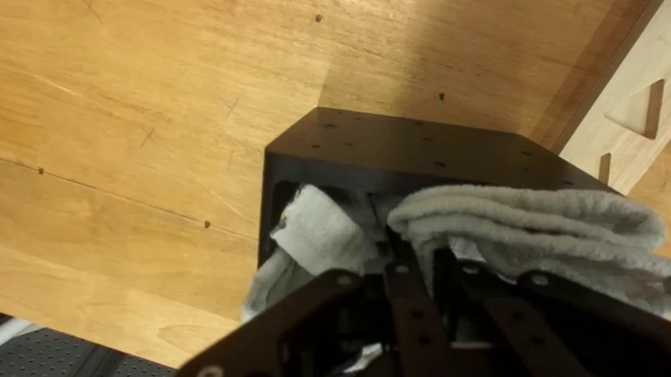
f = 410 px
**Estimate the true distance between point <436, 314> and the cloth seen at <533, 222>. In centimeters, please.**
5.2

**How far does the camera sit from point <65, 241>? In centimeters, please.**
33.9

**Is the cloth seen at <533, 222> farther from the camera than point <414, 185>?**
no

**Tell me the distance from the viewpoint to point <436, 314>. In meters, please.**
0.097

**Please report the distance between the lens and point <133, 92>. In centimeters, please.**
29.2

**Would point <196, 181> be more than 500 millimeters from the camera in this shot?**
no

